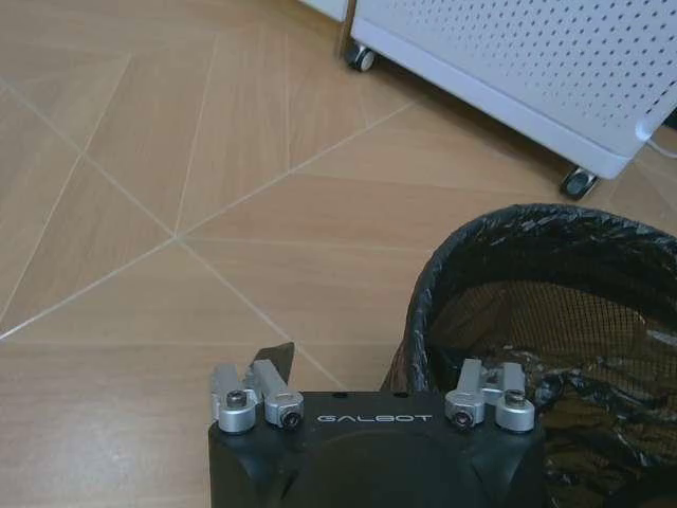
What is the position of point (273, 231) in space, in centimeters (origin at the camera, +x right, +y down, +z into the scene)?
(-8.8, -3.8, 55.9)

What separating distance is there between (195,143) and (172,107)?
0.10 m

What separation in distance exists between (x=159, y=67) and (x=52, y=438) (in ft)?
2.13

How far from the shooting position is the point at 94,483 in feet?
1.13

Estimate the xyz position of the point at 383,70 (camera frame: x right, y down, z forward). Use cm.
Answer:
(9.8, -42.2, 92.5)

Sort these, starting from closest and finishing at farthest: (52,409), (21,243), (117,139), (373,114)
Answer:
1. (52,409)
2. (21,243)
3. (117,139)
4. (373,114)

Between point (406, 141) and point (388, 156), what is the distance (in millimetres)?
66

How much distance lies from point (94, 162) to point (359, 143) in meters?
0.41

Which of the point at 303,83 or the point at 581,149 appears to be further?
the point at 303,83

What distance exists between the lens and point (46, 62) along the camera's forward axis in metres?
0.70

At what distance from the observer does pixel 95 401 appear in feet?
1.25

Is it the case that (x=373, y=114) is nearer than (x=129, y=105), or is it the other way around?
(x=129, y=105)

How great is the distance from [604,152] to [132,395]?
0.77 metres

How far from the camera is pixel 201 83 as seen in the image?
748mm

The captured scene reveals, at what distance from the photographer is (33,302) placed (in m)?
0.43

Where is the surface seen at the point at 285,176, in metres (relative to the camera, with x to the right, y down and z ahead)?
(-0.083, -0.127, 0.634)

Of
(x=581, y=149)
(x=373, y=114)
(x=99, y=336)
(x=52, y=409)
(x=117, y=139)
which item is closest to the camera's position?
(x=52, y=409)

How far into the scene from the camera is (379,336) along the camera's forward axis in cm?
49.0

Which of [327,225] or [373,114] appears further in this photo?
[373,114]

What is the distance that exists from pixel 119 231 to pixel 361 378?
34.2 centimetres

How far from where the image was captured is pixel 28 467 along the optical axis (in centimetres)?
34.2

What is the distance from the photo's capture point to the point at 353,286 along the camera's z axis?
0.53 m

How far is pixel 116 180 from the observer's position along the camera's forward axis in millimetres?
563
